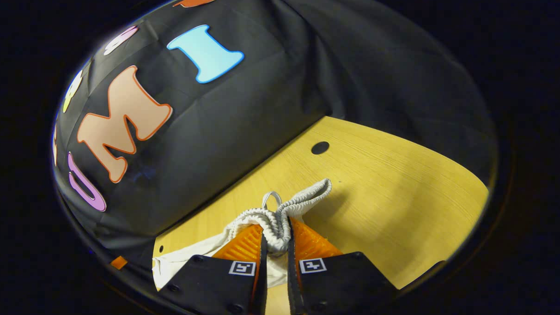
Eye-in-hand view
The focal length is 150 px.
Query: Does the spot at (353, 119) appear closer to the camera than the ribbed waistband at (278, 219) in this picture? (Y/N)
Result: N
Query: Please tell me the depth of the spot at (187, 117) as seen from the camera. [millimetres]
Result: About 356 millimetres.
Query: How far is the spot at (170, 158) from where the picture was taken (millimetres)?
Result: Roughly 382 millimetres from the viewpoint.
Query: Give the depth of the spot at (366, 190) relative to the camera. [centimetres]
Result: About 22.6 centimetres from the camera.
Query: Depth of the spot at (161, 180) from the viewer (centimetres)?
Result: Roughly 39.5 centimetres.
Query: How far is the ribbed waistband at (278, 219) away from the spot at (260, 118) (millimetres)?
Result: About 394 millimetres.
